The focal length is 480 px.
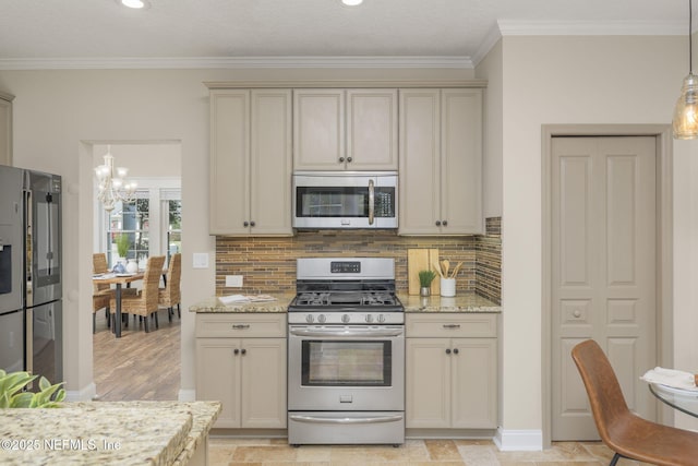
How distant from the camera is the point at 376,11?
284 centimetres

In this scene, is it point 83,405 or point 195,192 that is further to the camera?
point 195,192

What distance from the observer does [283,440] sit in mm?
3160

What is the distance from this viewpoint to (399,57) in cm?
358

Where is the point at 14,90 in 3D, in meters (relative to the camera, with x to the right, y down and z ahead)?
(-2.51, -1.07, 3.64)

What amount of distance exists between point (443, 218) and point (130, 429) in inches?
108

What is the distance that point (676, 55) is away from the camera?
9.93 ft

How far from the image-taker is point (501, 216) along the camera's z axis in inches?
121

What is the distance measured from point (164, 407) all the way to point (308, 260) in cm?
252

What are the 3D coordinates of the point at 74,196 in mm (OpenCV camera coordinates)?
(-2067, -271, 3648)

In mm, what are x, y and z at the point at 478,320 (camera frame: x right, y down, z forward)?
(825, 557, 3090)

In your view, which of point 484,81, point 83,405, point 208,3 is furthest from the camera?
point 484,81

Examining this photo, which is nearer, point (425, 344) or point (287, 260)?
point (425, 344)

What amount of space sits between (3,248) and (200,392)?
1.51 metres

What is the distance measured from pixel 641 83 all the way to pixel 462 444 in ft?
8.33

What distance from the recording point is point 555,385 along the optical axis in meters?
3.10

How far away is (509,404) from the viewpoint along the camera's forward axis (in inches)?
119

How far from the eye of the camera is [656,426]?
7.27ft

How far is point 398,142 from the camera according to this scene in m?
3.39

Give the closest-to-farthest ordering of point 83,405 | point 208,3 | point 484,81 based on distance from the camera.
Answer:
point 83,405 < point 208,3 < point 484,81

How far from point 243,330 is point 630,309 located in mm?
2470

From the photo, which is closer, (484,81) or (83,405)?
(83,405)

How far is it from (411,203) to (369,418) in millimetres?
1451
